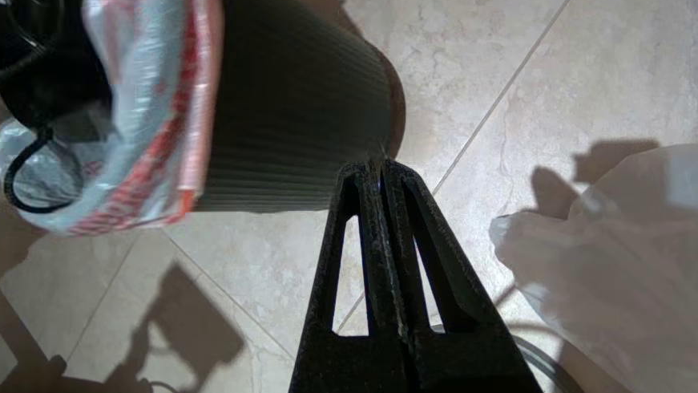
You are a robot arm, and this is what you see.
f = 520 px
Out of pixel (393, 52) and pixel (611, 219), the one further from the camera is pixel (393, 52).
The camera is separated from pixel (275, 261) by 62.1 centimetres.
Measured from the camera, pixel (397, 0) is 56.3 centimetres away.
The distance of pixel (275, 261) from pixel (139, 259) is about 21.3 centimetres.
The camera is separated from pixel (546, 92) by 51.0 centimetres.
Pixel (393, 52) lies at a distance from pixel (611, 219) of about 27.7 centimetres.
